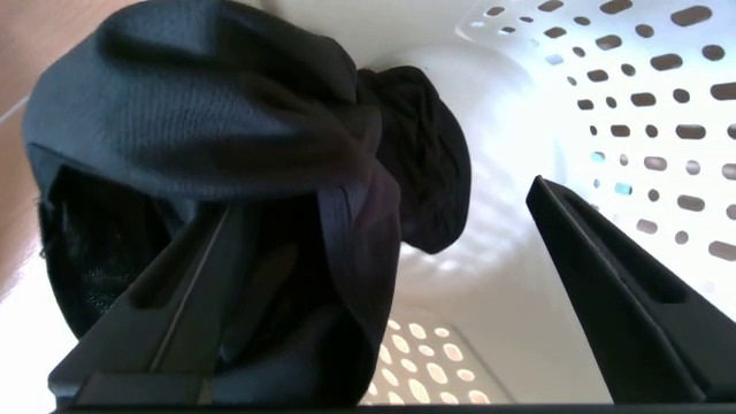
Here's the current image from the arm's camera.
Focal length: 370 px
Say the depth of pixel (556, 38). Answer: The camera is 35.5 centimetres from pixel (556, 38).
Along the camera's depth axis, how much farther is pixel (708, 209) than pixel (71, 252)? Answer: 15.4 centimetres more distance.
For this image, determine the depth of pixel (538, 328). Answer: Around 41.8 centimetres.
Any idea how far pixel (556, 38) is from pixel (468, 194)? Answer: Around 19.8 centimetres.
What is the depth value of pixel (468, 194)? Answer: Around 48.0 centimetres.
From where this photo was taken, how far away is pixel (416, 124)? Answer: Pixel (416, 124) sits about 42.5 centimetres away.
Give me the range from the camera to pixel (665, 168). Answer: Approximately 36.0 centimetres.
